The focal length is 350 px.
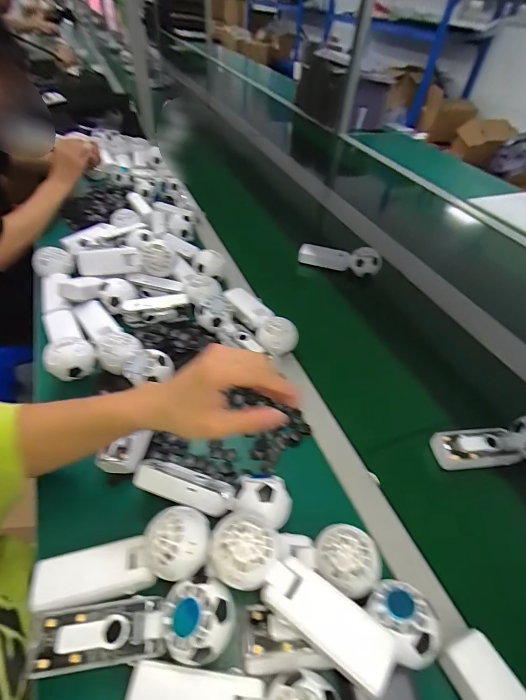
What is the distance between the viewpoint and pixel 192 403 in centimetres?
30.0

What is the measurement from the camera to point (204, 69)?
194.6 cm

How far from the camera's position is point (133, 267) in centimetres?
62.2

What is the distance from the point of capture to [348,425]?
1.984 feet

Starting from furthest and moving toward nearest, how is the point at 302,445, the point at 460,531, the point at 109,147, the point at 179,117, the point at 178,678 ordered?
the point at 179,117 > the point at 109,147 > the point at 460,531 > the point at 302,445 > the point at 178,678

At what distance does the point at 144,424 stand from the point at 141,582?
15.6 centimetres

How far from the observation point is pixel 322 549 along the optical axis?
341mm

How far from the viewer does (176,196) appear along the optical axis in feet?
2.895

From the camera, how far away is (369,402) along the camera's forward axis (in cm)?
57.8

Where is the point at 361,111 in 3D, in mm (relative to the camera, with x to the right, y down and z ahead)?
(415, -1002, 1485)

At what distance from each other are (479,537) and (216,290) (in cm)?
61.4

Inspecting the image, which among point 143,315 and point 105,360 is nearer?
point 105,360

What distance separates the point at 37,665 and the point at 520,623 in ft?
2.075

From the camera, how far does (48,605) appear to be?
1.019 feet

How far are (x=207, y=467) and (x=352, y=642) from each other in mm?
236

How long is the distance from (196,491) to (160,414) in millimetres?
118

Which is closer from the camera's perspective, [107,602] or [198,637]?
[198,637]

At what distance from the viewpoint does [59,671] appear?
11.16 inches

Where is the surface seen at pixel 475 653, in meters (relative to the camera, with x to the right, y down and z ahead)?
(0.193, 0.276, 0.306)

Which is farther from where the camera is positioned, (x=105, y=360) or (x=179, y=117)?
(x=179, y=117)

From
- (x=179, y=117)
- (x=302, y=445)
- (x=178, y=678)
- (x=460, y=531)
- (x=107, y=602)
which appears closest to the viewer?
(x=178, y=678)

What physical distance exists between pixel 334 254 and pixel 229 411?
1.879ft

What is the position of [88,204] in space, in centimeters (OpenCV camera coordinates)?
(-42.7, -35.4, 86.0)
